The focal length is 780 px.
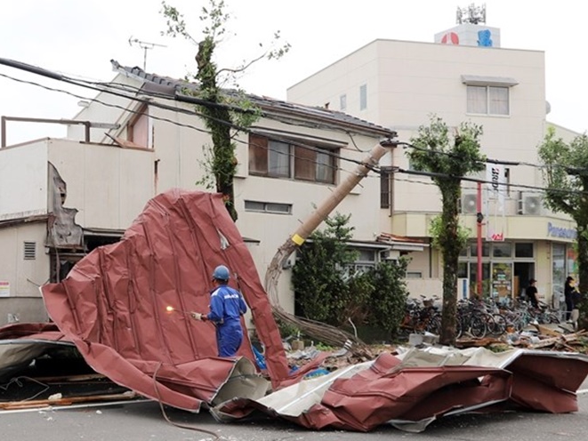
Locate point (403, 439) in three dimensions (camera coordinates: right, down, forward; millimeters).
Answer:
(1137, 2279, 8141)

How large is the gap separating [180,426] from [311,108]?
1612cm

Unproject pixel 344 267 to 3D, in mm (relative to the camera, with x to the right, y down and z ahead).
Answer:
(1407, 1296, 21735)

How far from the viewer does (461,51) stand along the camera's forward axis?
36.5 m

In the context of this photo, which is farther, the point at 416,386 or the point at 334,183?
the point at 334,183

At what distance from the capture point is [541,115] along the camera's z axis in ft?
121

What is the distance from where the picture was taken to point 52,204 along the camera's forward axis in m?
17.5

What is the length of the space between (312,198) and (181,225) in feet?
33.9

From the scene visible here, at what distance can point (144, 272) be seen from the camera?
37.4 ft

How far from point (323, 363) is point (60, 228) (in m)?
7.63

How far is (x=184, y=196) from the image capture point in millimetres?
12108

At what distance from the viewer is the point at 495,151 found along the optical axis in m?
36.3

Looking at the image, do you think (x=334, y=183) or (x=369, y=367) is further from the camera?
(x=334, y=183)

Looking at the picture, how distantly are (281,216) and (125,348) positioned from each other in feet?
35.5

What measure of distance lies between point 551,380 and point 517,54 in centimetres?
2989

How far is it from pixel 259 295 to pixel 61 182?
7.77m

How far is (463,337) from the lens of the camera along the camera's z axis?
21940mm

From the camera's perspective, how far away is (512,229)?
33693mm

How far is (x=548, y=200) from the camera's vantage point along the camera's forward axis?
22.9 metres

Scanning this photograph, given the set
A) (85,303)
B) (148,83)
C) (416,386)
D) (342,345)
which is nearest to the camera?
(416,386)

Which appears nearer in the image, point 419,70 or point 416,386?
point 416,386

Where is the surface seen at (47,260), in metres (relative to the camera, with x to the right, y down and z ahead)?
(-5.34, 0.86, 16.98)

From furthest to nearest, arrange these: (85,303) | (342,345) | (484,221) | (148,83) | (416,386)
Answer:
(484,221), (148,83), (342,345), (85,303), (416,386)
